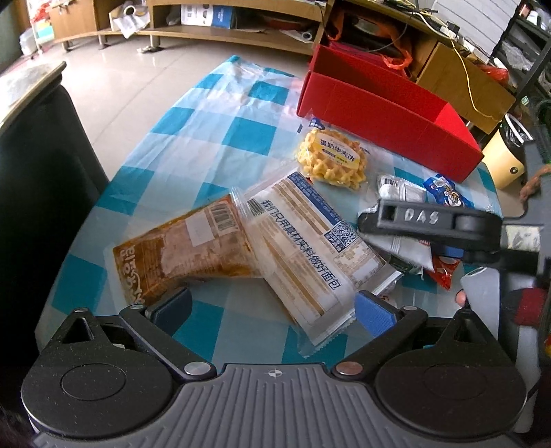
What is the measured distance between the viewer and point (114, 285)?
18.7 centimetres

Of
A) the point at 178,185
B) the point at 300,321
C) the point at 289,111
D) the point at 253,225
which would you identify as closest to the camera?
the point at 300,321

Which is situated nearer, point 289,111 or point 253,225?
point 253,225

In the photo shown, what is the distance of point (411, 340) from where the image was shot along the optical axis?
0.08m

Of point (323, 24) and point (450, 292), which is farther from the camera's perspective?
point (323, 24)

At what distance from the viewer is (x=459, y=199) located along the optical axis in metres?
0.29

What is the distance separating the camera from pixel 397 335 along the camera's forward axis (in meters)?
0.07

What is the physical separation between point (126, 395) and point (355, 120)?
34.1 centimetres

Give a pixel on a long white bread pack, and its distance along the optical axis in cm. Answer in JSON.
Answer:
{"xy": [310, 248], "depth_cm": 19.5}

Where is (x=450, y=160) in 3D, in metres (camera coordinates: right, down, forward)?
(0.254, -0.106, 0.299)

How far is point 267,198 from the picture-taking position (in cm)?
21.4

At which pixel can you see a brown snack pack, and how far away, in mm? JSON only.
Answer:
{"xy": [182, 255], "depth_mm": 183}

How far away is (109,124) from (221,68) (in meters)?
0.49

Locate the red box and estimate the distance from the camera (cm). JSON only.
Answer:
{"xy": [378, 114], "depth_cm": 28.0}

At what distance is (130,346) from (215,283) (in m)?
0.12

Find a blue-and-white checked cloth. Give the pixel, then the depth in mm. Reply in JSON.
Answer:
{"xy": [214, 145], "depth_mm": 268}

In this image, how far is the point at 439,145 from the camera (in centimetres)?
28.7

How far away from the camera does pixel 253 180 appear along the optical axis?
0.839 feet

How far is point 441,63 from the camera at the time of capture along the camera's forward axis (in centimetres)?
61.9

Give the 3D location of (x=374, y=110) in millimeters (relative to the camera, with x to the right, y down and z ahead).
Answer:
(123, -154, 278)

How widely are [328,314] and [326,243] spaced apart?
54 millimetres

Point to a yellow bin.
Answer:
(506, 159)

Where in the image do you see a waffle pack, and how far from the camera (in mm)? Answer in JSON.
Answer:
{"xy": [330, 159], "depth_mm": 249}
